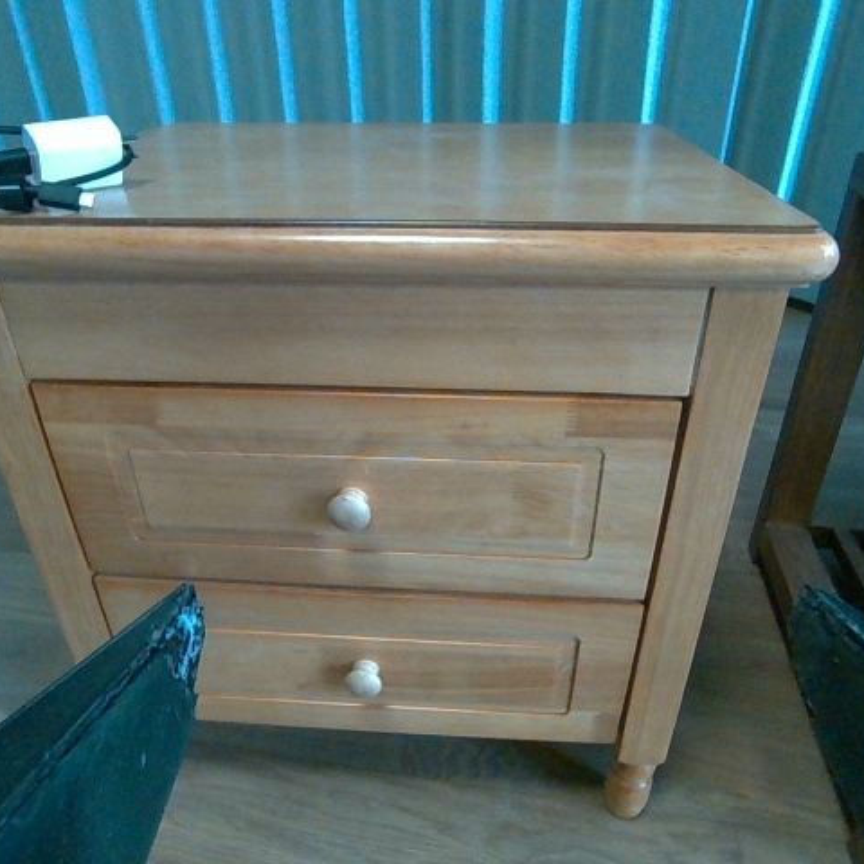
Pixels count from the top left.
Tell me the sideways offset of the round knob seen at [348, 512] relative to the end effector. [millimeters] 54 left
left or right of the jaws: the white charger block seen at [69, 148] left
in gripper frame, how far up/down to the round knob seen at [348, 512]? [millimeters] 179 down
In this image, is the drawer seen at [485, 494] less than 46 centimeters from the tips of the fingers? yes
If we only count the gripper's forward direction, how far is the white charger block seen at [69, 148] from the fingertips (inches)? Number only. 13.0
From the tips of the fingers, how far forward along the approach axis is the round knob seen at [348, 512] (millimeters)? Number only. 271
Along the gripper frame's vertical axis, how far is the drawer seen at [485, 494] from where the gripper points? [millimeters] 171 down
